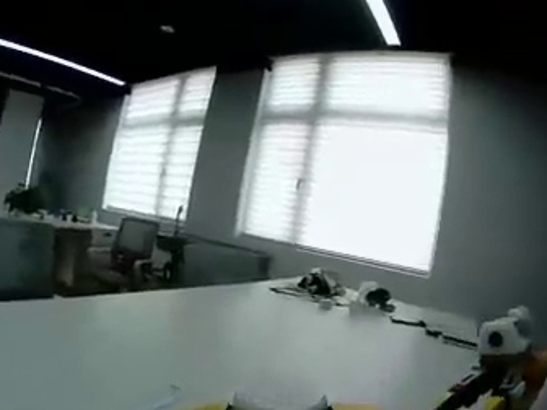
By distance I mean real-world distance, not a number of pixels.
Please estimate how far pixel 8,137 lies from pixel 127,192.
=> ~2.60 m
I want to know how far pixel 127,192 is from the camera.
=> ~4.16 m
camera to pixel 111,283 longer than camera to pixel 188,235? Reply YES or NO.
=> NO
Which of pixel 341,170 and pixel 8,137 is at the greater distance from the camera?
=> pixel 8,137
